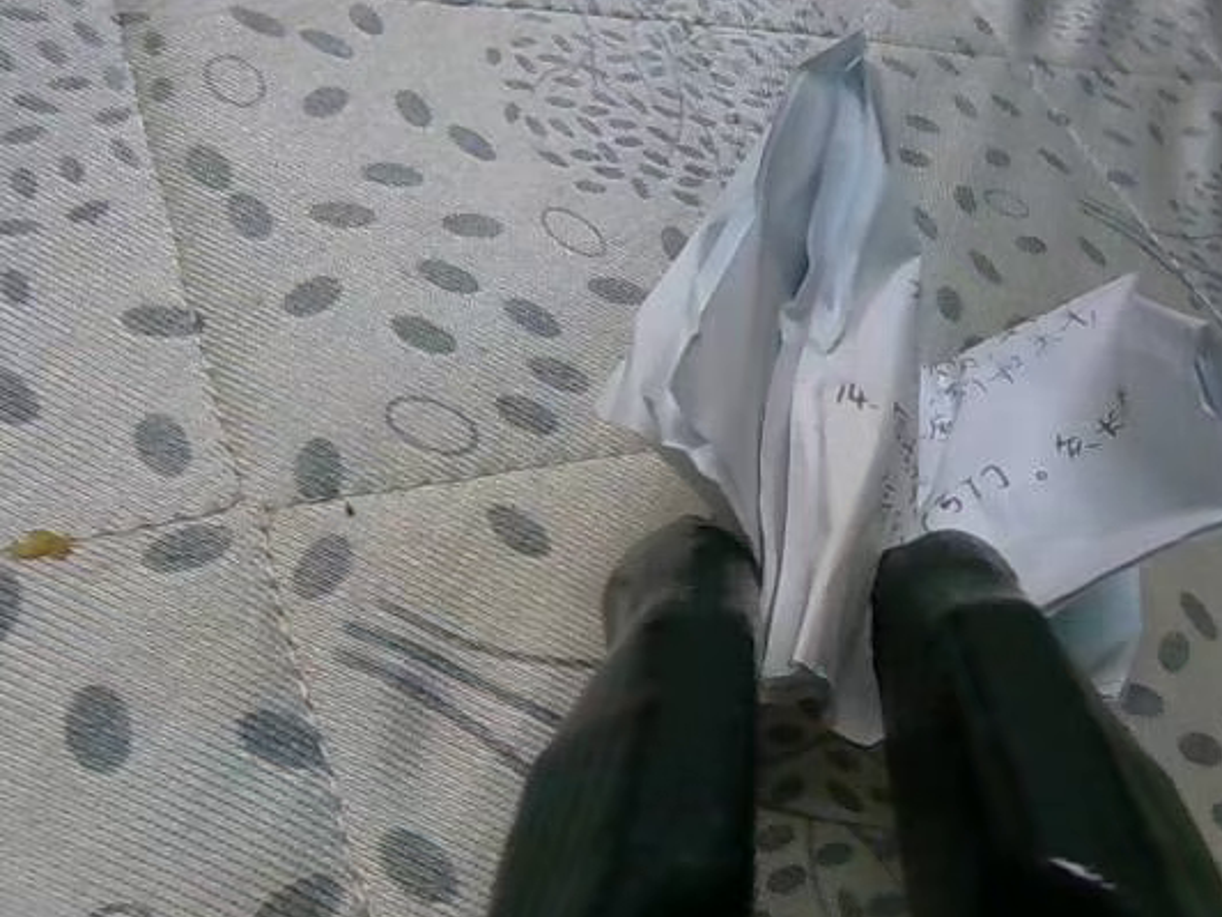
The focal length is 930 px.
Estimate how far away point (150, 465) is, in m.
0.102
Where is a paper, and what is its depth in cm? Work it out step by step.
Pixel: (1073, 440)
Endpoints: (686, 250), (1139, 628)
Size in pixels = √((1139 - 686)² + (628 - 250)²) = 590 px
Actual size ≈ 8.4 cm
Distance from the camera = focal length × actual size / size in pixels = 930 × 8.4 / 590 = 13.2 cm
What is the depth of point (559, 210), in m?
0.146
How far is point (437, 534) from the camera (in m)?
0.110
